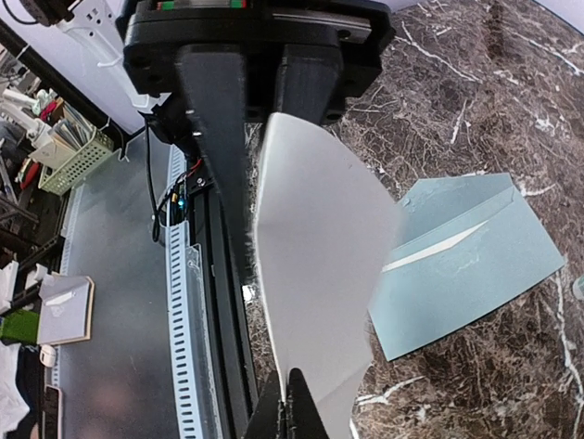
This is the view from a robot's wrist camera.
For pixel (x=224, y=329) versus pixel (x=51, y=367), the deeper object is pixel (x=51, y=367).
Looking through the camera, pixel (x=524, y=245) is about 276 mm away.
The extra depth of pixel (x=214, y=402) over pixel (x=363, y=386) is 48 mm.
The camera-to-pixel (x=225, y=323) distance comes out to 380 mm.
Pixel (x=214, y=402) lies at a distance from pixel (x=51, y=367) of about 448 mm.
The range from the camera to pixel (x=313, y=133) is 93 mm.
